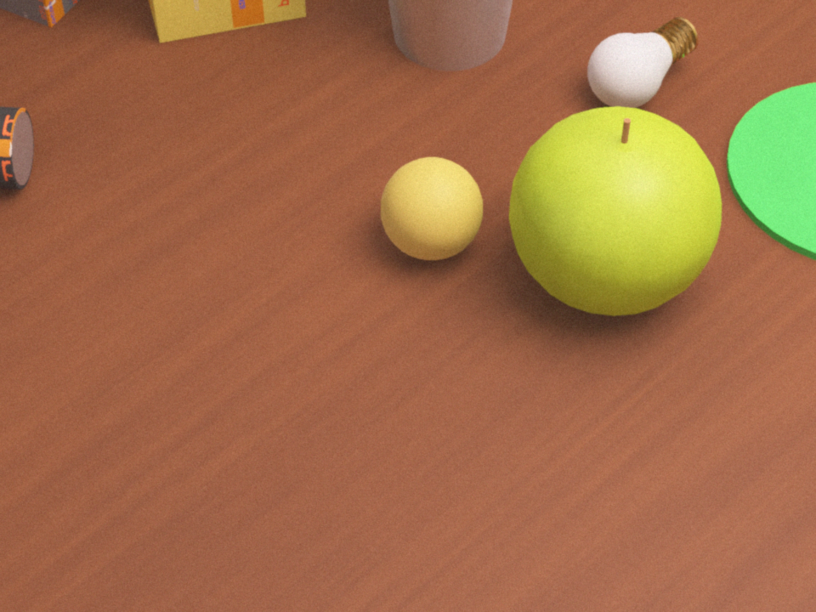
The spot at (155, 11) or the ball at (431, 208): which one is nearer the camera?
[A] the spot at (155, 11)
[B] the ball at (431, 208)
-> B
The bulb at (638, 62) closer than 110 cm to the lens?
[A] No
[B] Yes
-> B
Determine whether the spot at (402, 18) is positioned at a distance of less than 50 cm from the camera.
[A] No
[B] Yes
-> A
dist the ball at (431, 208) to the bulb at (638, 62)?
[A] 24 cm
[B] 3 cm
[C] 6 cm
[D] 12 cm
-> D
Looking at this photo, what's the depth of the spot at (519, 216)?
[A] 38 cm
[B] 24 cm
[C] 59 cm
-> C
Give an estimate of the distance between the spot at (579, 410) and the spot at (155, 11).
[A] 51 cm
[B] 27 cm
[C] 14 cm
-> B
At what distance from the camera does the spot at (620, 180) appear?
[A] 123 cm
[B] 574 cm
[C] 57 cm
[D] 265 cm
-> C
